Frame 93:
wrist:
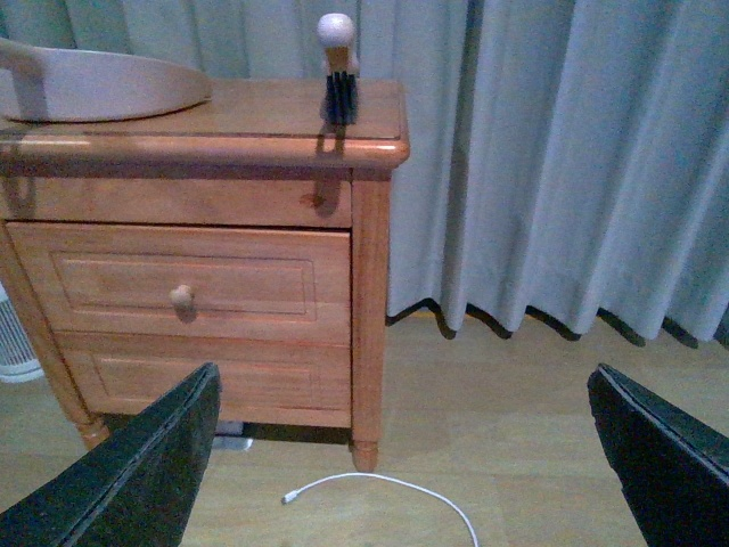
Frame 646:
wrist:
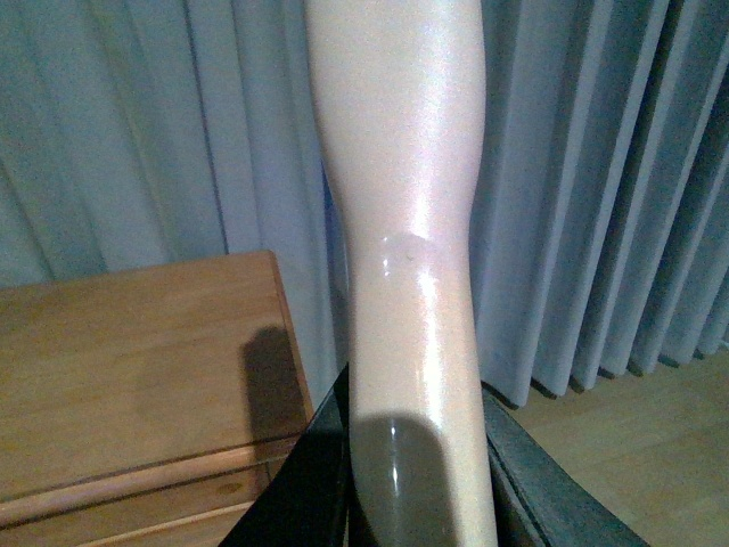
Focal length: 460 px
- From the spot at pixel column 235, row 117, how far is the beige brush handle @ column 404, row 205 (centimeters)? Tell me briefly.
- 64.8 centimeters or so.
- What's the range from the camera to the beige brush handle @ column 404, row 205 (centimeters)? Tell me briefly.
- 8.1 centimeters, roughly.
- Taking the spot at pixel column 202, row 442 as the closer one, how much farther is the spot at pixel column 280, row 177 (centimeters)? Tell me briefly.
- About 29.2 centimeters further away.
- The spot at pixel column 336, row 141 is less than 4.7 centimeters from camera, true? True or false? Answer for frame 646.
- False
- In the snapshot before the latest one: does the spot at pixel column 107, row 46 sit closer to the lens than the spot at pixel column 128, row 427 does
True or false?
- False
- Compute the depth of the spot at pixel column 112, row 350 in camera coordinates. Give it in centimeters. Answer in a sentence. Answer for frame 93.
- I'd estimate 55.9 centimeters.
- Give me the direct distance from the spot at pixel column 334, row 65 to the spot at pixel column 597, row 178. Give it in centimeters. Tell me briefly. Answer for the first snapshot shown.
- Close to 55.9 centimeters.
